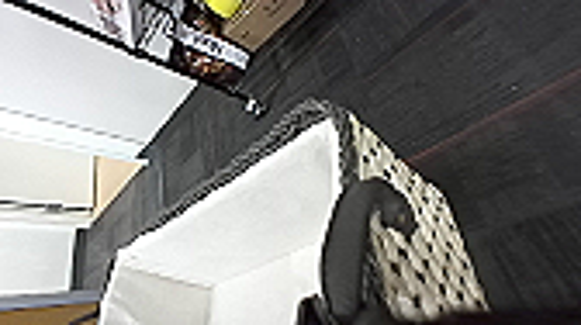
<question>Which one's nearer, the basket at (x=261, y=216) or pixel (x=39, y=264)?</question>
<answer>The basket at (x=261, y=216).</answer>
<question>Which is nearer to us in this shot, pixel (x=43, y=195) or pixel (x=461, y=77)?</question>
<answer>Pixel (x=461, y=77).</answer>
<question>Any idea how far pixel (x=39, y=264) is from the basket at (x=261, y=216)? Roughly is fine. Write numbers in words.</question>
<answer>Three hundred twenty-five centimetres.</answer>
<question>how far away is pixel (x=416, y=119) from pixel (x=247, y=195)
Roughly is fine. Write numbers in words.</question>
<answer>Seventy-three centimetres.</answer>
